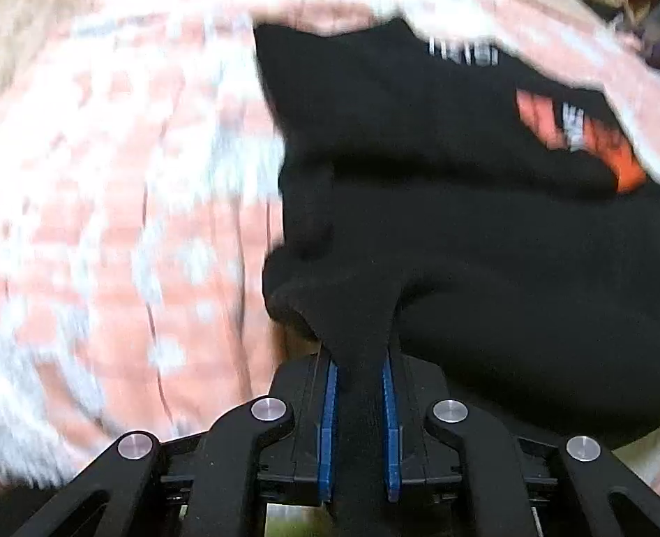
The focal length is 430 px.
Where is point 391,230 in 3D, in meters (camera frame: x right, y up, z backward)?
(0.035, 0.022, -0.241)

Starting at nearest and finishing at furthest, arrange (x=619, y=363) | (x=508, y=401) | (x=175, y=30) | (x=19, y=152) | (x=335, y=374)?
(x=335, y=374), (x=508, y=401), (x=619, y=363), (x=19, y=152), (x=175, y=30)

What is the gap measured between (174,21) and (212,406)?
325mm

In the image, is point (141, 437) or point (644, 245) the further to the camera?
point (644, 245)

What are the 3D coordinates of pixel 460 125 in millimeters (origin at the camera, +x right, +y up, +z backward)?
(96, 105, -295)

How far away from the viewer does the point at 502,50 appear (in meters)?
0.411

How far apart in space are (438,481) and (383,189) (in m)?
0.212

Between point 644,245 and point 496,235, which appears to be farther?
point 644,245

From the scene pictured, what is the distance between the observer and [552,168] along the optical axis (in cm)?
29.5

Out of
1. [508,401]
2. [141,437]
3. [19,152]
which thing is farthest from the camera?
[19,152]

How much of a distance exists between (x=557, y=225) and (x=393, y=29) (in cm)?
24.3

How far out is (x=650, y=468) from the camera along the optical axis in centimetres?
18.7

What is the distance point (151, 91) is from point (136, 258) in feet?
0.499

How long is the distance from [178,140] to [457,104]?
0.704ft

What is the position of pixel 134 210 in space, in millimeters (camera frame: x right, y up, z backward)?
(-108, 30, -218)

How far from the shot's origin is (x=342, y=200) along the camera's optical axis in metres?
0.246

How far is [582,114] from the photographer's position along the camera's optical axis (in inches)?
14.07

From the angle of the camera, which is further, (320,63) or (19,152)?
(320,63)

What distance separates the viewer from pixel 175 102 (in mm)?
277

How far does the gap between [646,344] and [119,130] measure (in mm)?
357

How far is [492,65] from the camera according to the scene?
389mm

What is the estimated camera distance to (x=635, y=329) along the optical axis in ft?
0.663

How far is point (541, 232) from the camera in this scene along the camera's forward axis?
0.266m
